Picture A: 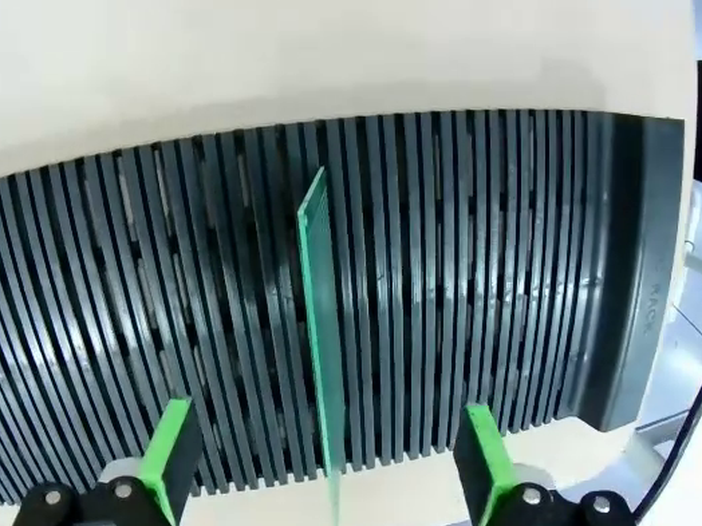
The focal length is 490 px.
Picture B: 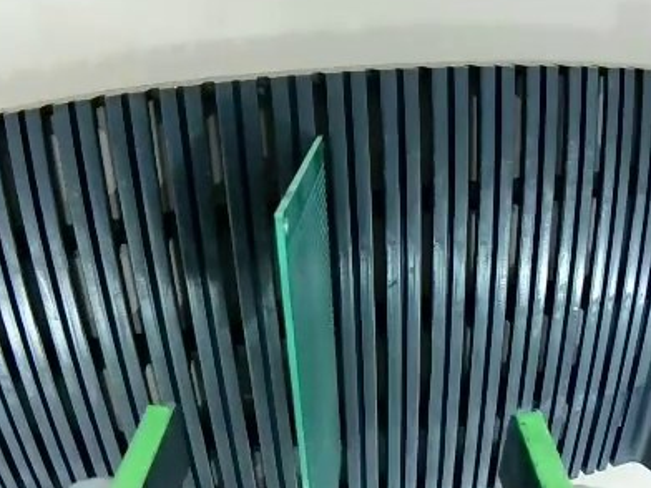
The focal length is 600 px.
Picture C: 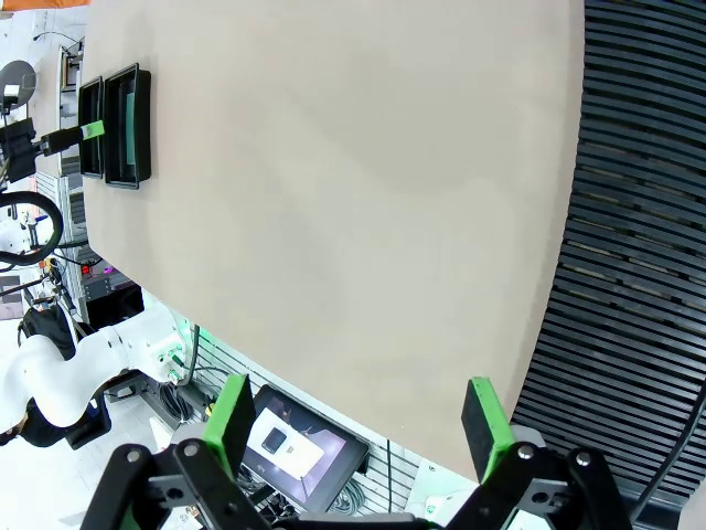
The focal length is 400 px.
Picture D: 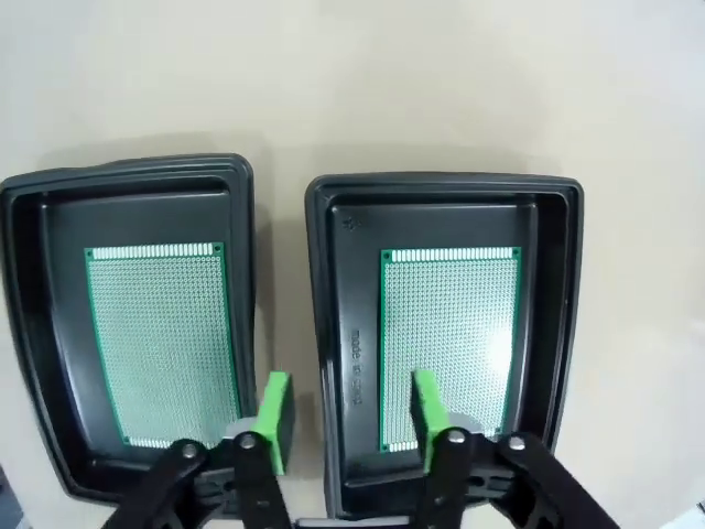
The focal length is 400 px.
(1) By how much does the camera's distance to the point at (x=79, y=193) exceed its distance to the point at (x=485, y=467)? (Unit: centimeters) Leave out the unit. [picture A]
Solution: 5.7
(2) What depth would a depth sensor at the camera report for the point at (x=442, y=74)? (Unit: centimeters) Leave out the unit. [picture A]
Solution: 20.4
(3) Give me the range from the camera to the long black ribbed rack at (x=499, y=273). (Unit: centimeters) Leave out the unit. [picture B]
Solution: 19.7
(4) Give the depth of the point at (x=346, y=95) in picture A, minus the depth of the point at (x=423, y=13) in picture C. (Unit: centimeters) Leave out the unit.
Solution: -5.1
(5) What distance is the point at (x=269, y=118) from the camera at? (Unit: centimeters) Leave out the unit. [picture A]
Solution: 19.5
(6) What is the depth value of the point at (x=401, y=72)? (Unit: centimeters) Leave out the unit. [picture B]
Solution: 17.0
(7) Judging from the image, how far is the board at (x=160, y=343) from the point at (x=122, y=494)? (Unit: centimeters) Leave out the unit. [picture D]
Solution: 10.1
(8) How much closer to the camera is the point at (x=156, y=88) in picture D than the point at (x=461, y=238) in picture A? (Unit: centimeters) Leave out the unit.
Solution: 4.1
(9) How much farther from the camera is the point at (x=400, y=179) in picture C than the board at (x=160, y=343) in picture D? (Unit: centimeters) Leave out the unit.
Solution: 11.4
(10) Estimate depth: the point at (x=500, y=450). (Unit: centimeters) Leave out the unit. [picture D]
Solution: 9.5
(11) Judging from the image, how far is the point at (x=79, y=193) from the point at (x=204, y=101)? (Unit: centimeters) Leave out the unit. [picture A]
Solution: 6.4
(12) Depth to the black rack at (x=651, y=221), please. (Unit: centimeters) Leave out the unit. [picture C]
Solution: 18.6
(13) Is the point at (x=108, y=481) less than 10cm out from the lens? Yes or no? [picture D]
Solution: no
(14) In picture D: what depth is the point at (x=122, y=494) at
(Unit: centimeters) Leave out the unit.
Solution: 17.9
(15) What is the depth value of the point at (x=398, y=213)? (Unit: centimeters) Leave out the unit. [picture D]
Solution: 18.8
